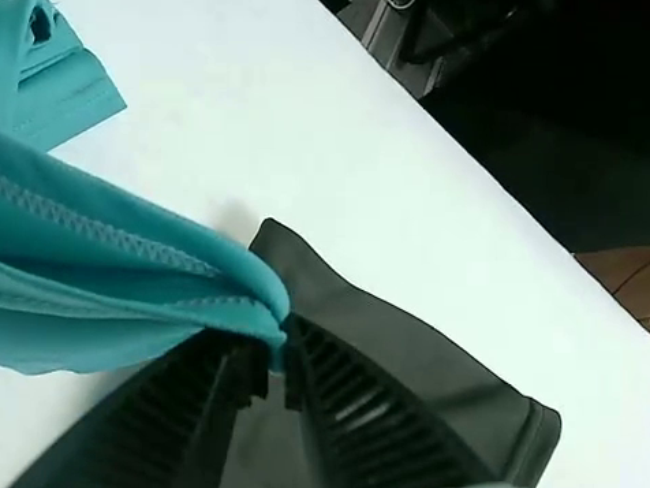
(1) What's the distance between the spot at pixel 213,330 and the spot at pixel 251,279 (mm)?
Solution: 13 millimeters
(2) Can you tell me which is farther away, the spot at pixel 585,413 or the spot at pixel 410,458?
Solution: The spot at pixel 585,413
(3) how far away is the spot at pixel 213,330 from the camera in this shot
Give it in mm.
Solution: 128 millimeters
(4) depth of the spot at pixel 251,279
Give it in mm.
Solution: 132 millimeters
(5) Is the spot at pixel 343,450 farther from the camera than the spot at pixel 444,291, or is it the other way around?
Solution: The spot at pixel 444,291
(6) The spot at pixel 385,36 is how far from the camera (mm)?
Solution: 1699 millimeters
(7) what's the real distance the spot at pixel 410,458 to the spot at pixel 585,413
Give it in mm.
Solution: 428 millimeters
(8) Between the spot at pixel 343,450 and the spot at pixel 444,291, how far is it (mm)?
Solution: 326 millimeters
